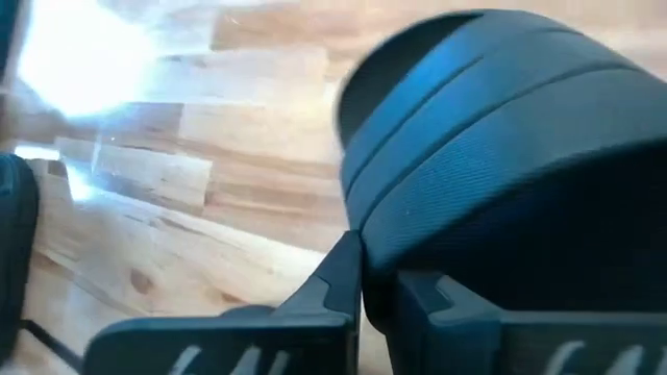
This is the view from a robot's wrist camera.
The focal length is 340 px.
In this photo, does point (x=541, y=135) lie less than 3.4 cm from the point the shot was taken from? Write 1 for yes and 0 for no.
0
I need the actual distance from point (x=344, y=74) to the wide strap at pixel (x=417, y=223), not the on-screen one. Tell me briefly.
It comes to 14.7 cm.
Depth of the wide strap at pixel (x=417, y=223) from the viewer? Tell me briefly.
Maybe 8.2 cm.
Point (x=316, y=203): more than 8.8 cm from the lens or not? Write 1 for yes and 0 for no.
1
Camera-to-point (x=48, y=304) range? Tell me briefly.
The camera is 35.7 cm from point (x=48, y=304).
distance camera point (x=577, y=301)
Tell me briefly.
Somewhere near 9.9 cm.
how far away is point (x=152, y=67) from the camera in this shot
Tell me briefly.
Estimated at 31.2 cm.
